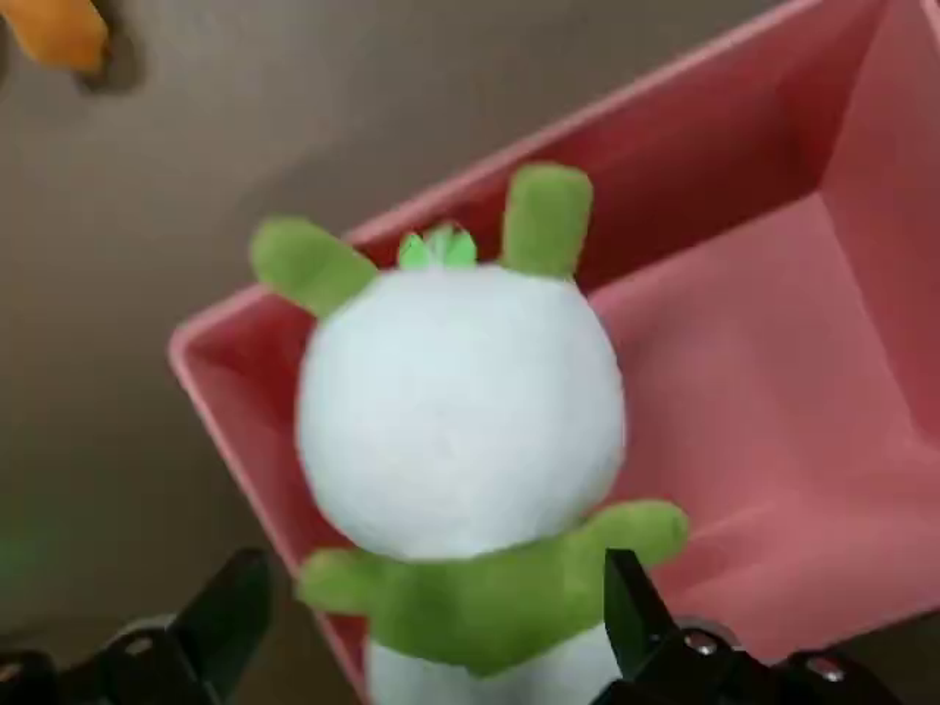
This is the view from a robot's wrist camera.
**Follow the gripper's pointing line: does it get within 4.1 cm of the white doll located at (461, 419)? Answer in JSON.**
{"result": true}

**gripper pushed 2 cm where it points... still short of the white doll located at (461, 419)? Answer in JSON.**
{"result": true}

